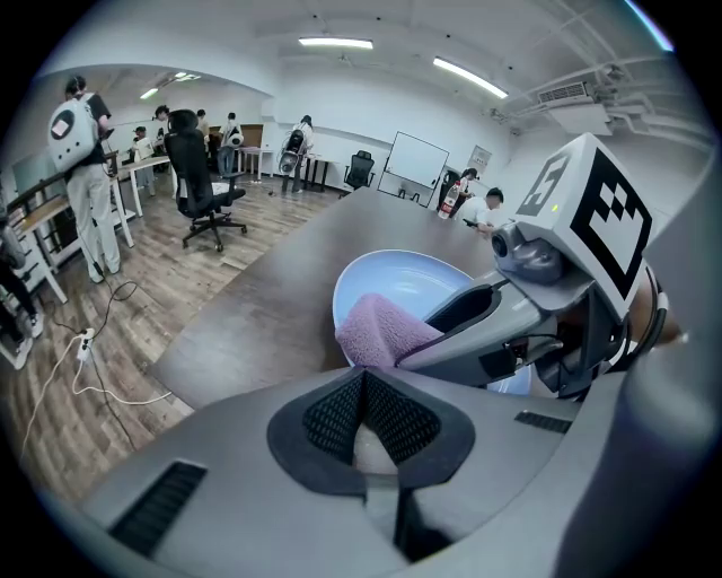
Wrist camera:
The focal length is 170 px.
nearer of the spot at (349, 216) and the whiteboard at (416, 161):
The spot at (349, 216)
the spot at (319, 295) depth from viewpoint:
0.7 feet
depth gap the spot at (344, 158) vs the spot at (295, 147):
2.4 feet
